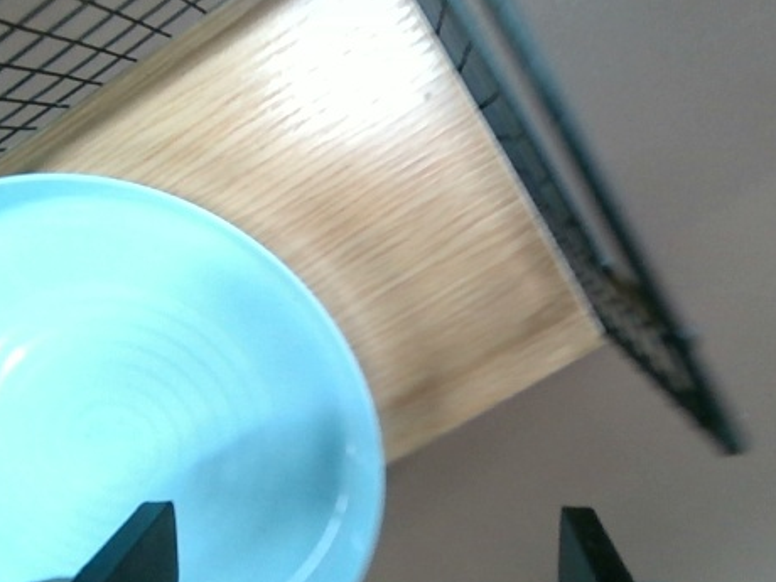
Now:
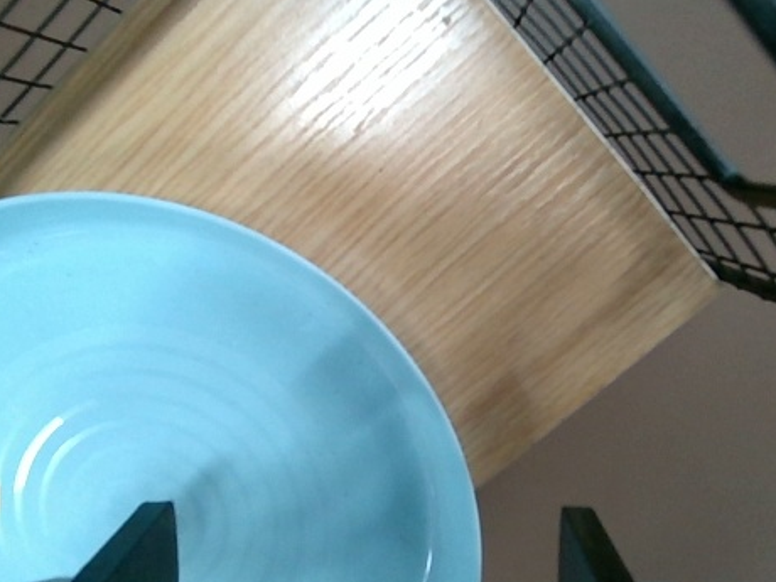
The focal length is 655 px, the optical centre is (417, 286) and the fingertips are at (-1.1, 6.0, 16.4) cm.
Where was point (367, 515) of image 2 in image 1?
[296, 468]
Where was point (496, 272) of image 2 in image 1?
[432, 297]
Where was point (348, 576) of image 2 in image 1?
[272, 517]
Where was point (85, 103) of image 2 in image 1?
[127, 102]
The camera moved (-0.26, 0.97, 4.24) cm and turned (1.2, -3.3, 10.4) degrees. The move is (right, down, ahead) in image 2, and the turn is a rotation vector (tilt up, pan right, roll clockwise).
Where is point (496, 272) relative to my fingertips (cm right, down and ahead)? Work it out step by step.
In image 1: (432, 297)
Lens distortion: small
With the camera's turn undone = (432, 297) rotated by (-1.2, 3.3, -10.4) degrees = (473, 304)
Disparity in y = 304 - 272 = 32 px
Pixels from centre = 304 - 286 = 18 px
Depth = (focal length · move down - pixels from centre · move ahead) / disparity = (655 · 0.97 - 18 · 4.24) / 32 = (635.35 - 76.32) / 32 = 559.03 / 32 = 17.5 cm
Right of the camera = (x - centre x) · depth / focal length = (496 - 417) · 17.5 / 655 = 2.1 cm
Down from the camera = (y - centre y) · depth / focal length = (272 - 286) · 17.5 / 655 = -0.4 cm
Offset = (right, down, depth) - fingertips = (2.1, -0.4, 17.5) - (-1.1, 6.0, 16.4) = (3.2, -6.4, 1.1) cm
Would the fingertips close on that exact spot? no
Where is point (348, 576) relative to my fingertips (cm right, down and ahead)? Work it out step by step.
In image 1: (272, 517)
Lens distortion: small
With the camera's turn undone = (272, 517) rotated by (-1.2, 3.3, -10.4) degrees = (355, 549)
Disparity in y = 549 - 576 = -27 px
Pixels from centre = 549 - 286 = 263 px
Depth = (focal length · move down - pixels from centre · move ahead) / disparity = (655 · 0.97 - 263 · 4.24) / (-27) = (635.35 - 1115.12) / (-27) = -479.77 / (-27) = 17.8 cm
Right of the camera = (x - centre x) · depth / focal length = (348 - 417) · 17.8 / 655 = -1.9 cm
Down from the camera = (y - centre y) · depth / focal length = (576 - 286) · 17.8 / 655 = 7.9 cm
Offset = (right, down, depth) - fingertips = (-1.9, 7.9, 17.8) - (-1.1, 6.0, 16.4) = (-0.8, 1.9, 1.4) cm
Would the fingertips close on that exact spot? no
